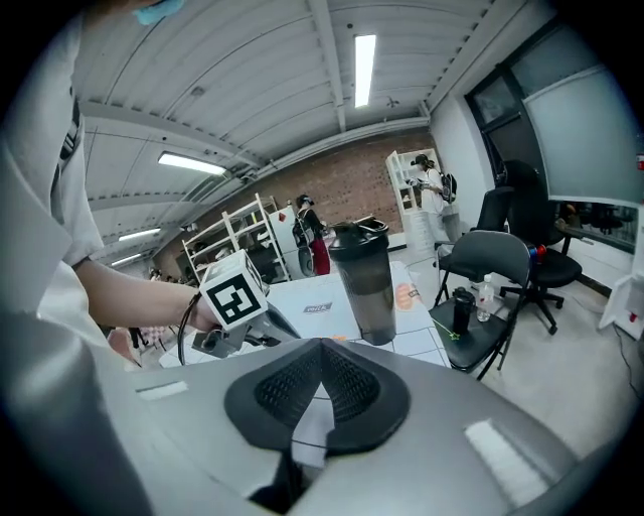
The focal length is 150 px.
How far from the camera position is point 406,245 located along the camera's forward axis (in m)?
3.145

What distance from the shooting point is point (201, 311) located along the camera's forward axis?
0.574 feet

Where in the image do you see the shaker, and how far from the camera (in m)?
[363, 286], 0.210 m

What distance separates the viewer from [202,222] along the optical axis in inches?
155.31

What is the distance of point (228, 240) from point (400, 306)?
407.0 centimetres

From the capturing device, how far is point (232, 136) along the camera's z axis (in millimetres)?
1880

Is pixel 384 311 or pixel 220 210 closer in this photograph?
pixel 384 311

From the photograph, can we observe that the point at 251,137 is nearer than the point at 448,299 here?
No

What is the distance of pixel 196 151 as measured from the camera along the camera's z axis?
175.3cm

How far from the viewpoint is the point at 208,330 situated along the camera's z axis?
0.626 ft

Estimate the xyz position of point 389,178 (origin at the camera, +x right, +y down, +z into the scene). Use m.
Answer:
(1.423, -1.750, 2.841)

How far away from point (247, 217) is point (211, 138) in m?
2.104

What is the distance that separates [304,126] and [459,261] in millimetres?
3218

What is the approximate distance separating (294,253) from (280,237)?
441 mm

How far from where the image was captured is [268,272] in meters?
2.957

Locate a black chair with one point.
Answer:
[490,267]

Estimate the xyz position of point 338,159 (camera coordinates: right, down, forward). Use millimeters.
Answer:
(341, -2191, 2912)

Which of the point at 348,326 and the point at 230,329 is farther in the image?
the point at 348,326

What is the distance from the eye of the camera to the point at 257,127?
1910 millimetres
